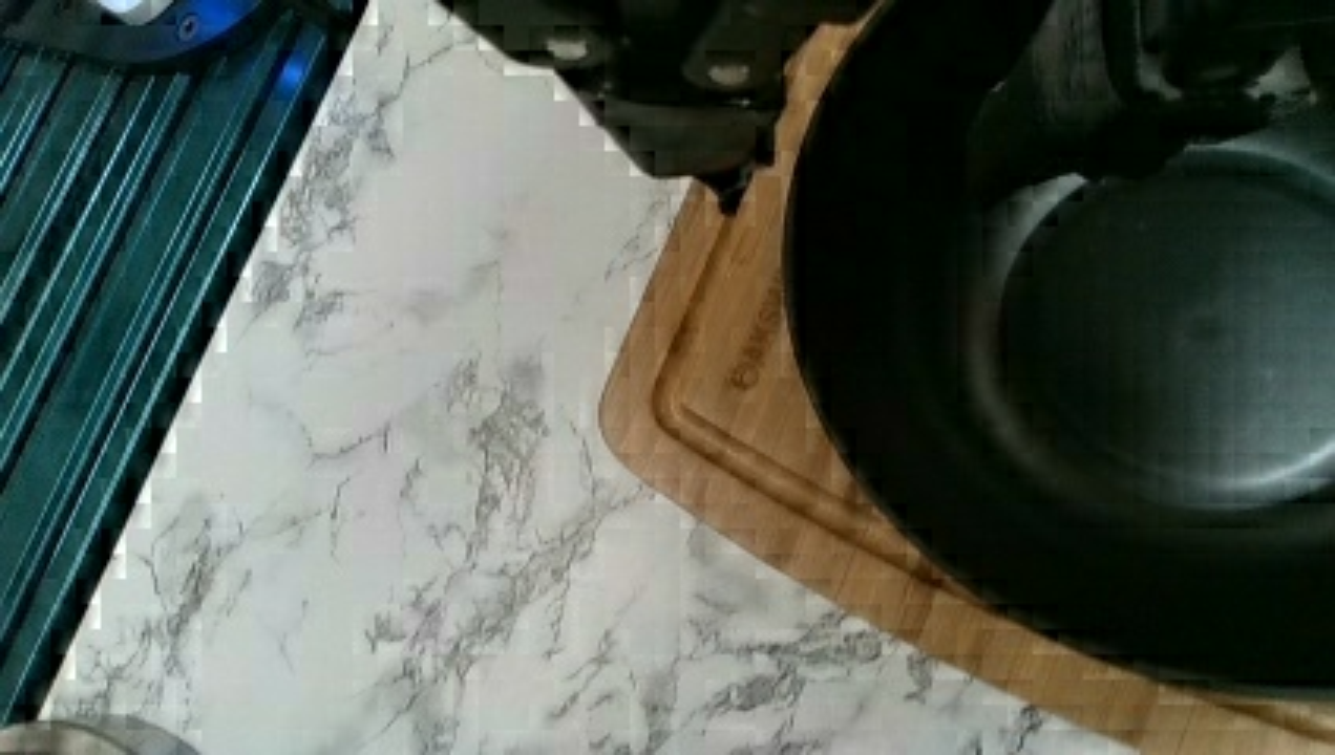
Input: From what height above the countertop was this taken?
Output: It's 26.6 centimetres up.
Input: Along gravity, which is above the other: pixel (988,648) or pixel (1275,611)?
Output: Pixel (1275,611) is higher.
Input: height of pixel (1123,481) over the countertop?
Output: Its height is 1.5 centimetres.
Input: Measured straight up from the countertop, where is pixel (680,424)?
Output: It's 1.9 centimetres up.
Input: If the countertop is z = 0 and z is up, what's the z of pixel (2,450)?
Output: It's 0.0 centimetres up.
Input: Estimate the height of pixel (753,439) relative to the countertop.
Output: Its height is 1.9 centimetres.
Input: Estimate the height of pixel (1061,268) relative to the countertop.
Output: It's 1.6 centimetres up.
